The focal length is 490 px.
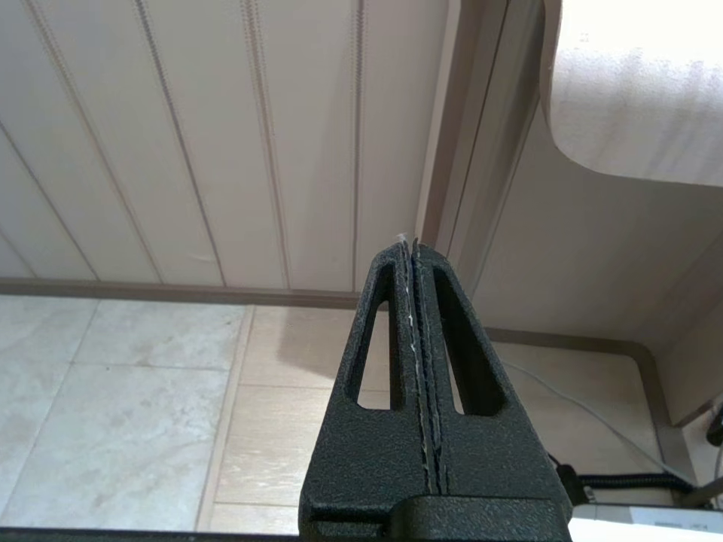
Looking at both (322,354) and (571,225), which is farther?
(322,354)

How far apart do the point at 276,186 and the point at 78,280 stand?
563 millimetres

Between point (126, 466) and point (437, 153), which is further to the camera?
point (126, 466)

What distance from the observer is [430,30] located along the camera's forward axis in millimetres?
560

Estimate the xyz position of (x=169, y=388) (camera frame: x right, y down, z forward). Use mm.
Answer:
(-361, 221, 913)

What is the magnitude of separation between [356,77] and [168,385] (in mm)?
654

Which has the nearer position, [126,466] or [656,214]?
[656,214]

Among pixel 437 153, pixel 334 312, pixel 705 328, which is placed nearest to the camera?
pixel 437 153

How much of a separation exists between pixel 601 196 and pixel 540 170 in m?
0.10

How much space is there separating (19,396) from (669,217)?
1.14 meters

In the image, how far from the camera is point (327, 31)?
1.871 ft

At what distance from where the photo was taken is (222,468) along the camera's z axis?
0.83 m

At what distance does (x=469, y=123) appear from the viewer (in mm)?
607

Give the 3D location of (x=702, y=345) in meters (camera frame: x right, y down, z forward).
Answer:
(0.566, 0.125, 0.802)

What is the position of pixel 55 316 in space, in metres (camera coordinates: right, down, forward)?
(-0.635, 0.095, 1.011)

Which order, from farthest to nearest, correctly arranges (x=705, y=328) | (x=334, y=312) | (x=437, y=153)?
(x=334, y=312) → (x=705, y=328) → (x=437, y=153)

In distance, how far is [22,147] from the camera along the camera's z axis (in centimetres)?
75.7

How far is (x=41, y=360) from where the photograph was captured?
0.95 metres

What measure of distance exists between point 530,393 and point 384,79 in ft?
1.97

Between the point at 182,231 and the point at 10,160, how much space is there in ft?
0.92

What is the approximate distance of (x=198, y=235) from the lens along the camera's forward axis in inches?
35.14

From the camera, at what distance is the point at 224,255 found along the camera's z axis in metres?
0.93

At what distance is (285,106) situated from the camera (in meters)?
0.66
